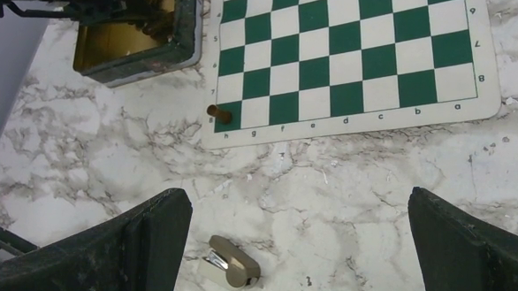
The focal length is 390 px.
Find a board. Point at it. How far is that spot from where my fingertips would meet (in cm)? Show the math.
Where the fingertips would meet: pixel (297, 197), depth ≈ 14.9 cm
Board: pixel (348, 46), depth ≈ 42.9 cm
Ahead = object depth − fingertip depth = 42.9 − 14.9 = 28.0 cm
Right of the fingertips ≈ 4.8 cm
Down from the fingertips ≈ -13.3 cm
Straight-line distance = √(ahead² + right² + down²) = √(28.0² + 4.8² + (-13.3)²) = 31.4 cm
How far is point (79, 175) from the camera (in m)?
0.539
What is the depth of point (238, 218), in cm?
43.1
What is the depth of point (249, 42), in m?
0.482
